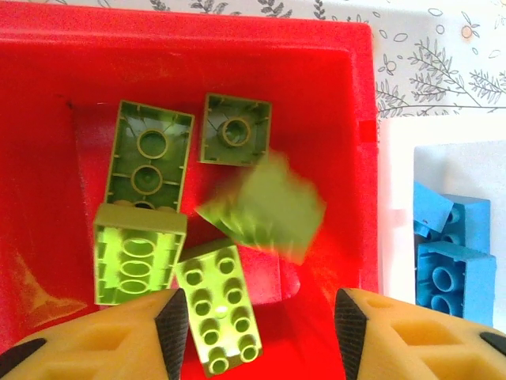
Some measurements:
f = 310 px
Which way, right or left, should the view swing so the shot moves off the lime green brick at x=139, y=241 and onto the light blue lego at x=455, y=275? Right
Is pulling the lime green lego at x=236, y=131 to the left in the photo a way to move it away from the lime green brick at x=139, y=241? No
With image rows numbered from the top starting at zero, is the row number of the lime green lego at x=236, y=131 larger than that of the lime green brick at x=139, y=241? No
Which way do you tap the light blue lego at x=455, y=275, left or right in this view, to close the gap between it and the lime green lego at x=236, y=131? Left
